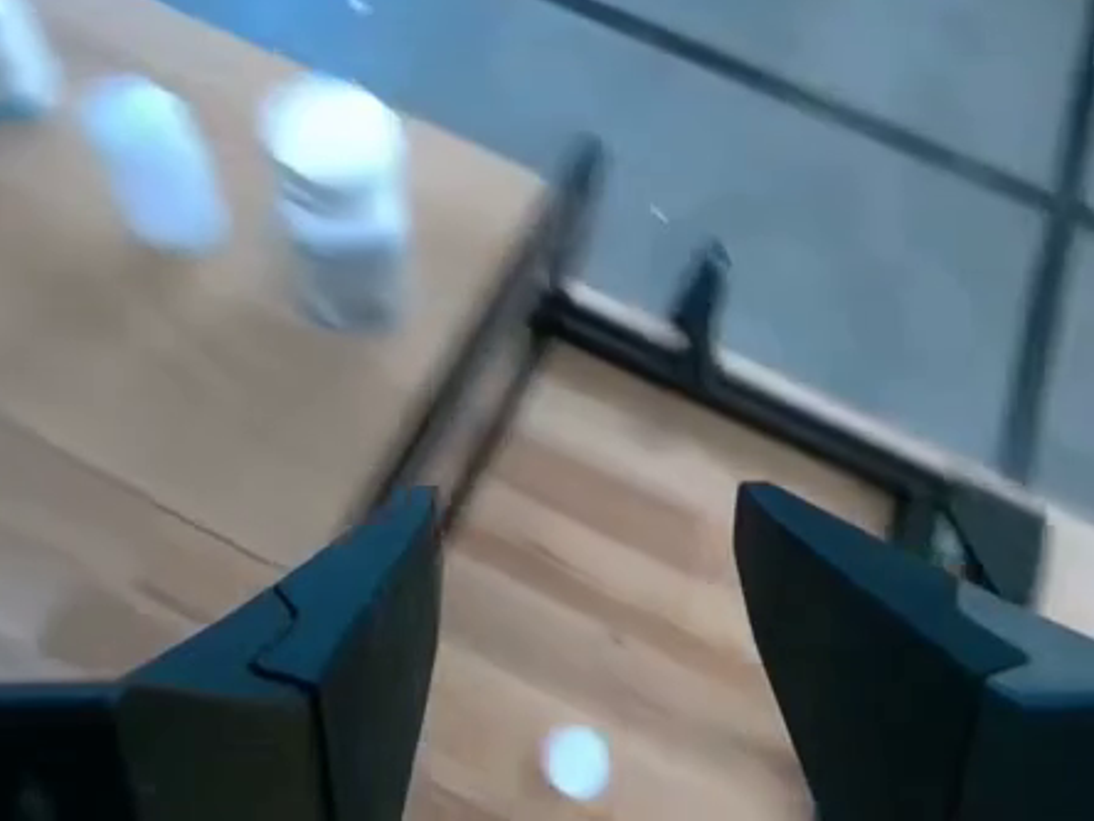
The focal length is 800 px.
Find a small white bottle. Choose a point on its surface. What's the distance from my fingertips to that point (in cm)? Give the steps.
Where the fingertips would meet: pixel (606, 515), depth: about 10.9 cm
Small white bottle: pixel (141, 126), depth: about 26.5 cm
Ahead = object depth - fingertip depth = 26.5 - 10.9 = 15.6 cm
Right of the fingertips: about -14.0 cm
Down from the fingertips: about -10.3 cm
Straight-line distance = sqrt(ahead^2 + right^2 + down^2) = sqrt(15.6^2 + (-14.0)^2 + (-10.3)^2) = 23.4 cm
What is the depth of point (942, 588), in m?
0.074
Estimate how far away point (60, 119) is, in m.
0.330
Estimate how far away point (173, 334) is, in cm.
29.8
